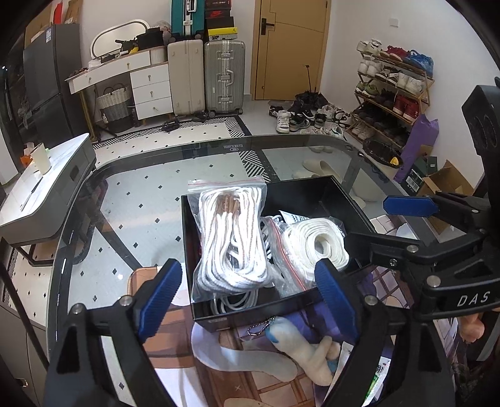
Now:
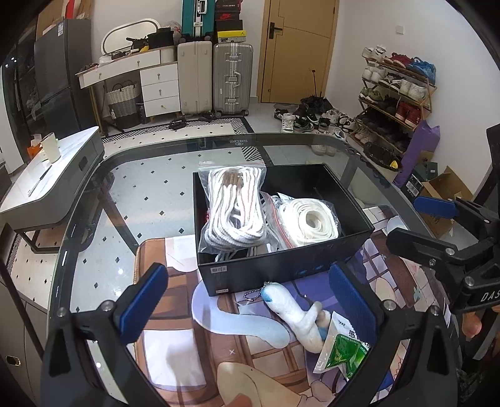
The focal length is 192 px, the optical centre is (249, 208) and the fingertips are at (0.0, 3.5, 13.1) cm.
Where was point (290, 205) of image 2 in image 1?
[296, 229]
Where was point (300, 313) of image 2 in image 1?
[309, 350]
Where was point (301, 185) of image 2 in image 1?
[305, 199]
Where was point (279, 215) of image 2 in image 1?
[284, 242]
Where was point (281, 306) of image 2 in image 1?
[289, 346]
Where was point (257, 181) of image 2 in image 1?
[257, 206]
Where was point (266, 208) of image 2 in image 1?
[268, 232]
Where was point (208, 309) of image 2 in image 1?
[209, 346]
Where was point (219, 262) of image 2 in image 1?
[217, 314]
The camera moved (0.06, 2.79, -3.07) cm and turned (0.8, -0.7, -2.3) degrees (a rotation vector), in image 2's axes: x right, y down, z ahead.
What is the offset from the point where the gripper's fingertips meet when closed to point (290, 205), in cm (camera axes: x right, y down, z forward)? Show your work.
In image 1: (296, 229)
Lens distortion: small
Without the rotation = (296, 229) rotated by (-0.8, 0.7, 2.3) degrees = (298, 234)
Parallax in y = 234 − 205 = 29 px
Pixels from centre = 234 − 208 = 26 px
Depth = (focal length × move down − pixels from centre × move ahead) / parallax = (192 × 2.79 − 26 × (-3.07)) / 29 = (535.68 − (-79.82)) / 29 = 615.5 / 29 = 21.2 cm
Right of the camera ≈ 4.7 cm
Down from the camera ≈ -0.3 cm
From the fingertips = (right, down, depth) − fingertips = (4.7, -0.3, 21.2) − (0.0, 3.5, 13.1) = (4.7, -3.8, 8.1) cm
Is that point where the fingertips would close? no
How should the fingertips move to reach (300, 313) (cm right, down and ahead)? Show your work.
In image 1: (309, 350)
Lens distortion: too large to triangulate
Depth by eye ≈ 15.1 cm
Right of the camera ≈ 4.7 cm
Down from the camera ≈ 9.6 cm
From the fingertips = (right, down, depth) − fingertips = (4.7, 9.6, 15.1) − (0.0, 3.5, 13.1) = (4.7, 6.1, 2.0) cm
Is that point where the fingertips would close? no
